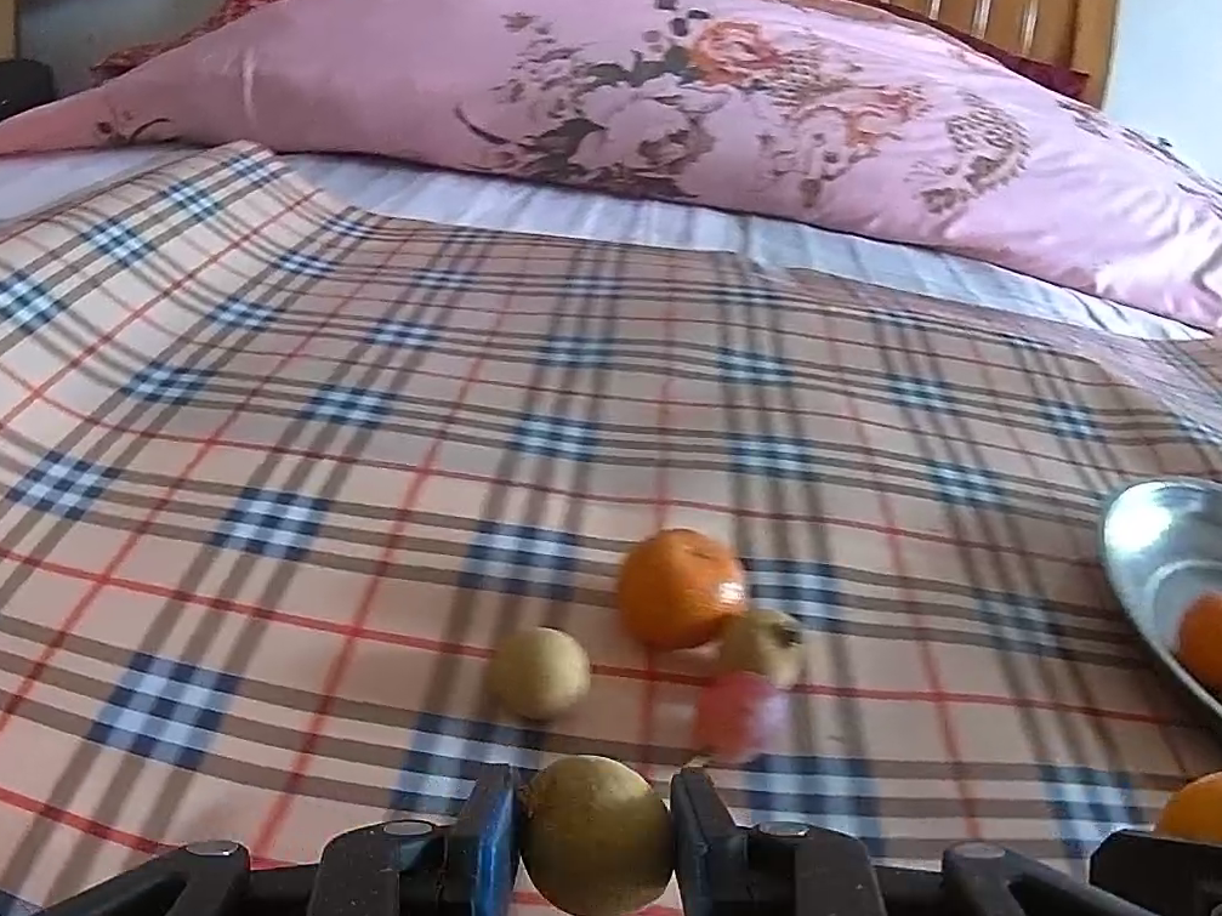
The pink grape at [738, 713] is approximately 3 cm in width.
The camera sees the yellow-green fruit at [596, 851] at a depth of 13 cm.
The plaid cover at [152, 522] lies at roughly 32 cm from the camera.
